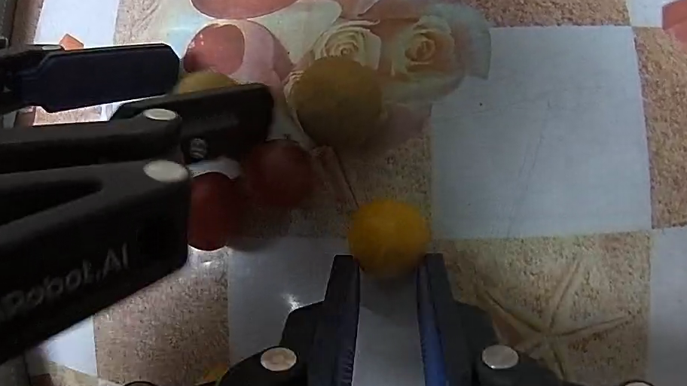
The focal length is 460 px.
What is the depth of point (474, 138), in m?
0.14
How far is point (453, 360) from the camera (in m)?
0.08
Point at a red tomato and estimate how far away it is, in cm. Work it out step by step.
Position in the image: (218, 202)
Edge pixels: (213, 250), (219, 173)
Apparent span = sqrt((219 - 213)**2 + (250 - 173)**2) = 77 px
Real span ~ 2.3 cm
Depth = focal length * real span / apparent span = 460 * 2.3 / 77 = 13.7 cm
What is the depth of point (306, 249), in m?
0.14
